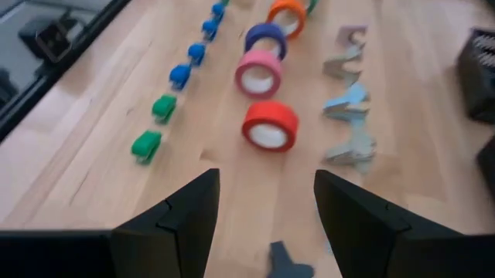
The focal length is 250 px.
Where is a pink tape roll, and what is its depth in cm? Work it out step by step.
Position in the image: (260, 88)
Edge pixels: (235, 74), (281, 74)
Span in pixels = 281 - 235 = 46 px
Physical span ~ 5.8 cm
Distance from the camera = focal length * physical span / span in pixels = 250 * 5.8 / 46 = 31.5 cm
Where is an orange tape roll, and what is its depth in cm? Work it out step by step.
Position in the image: (271, 123)
Edge pixels: (244, 120), (296, 130)
Span in pixels = sqrt((296 - 244)**2 + (130 - 120)**2) = 53 px
Physical span ~ 5.6 cm
Distance from the camera = focal length * physical span / span in pixels = 250 * 5.6 / 53 = 26.4 cm
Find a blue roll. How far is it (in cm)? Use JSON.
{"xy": [264, 30], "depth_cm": 33.8}
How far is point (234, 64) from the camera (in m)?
0.39
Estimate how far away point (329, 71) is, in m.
0.38
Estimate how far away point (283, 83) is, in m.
0.37
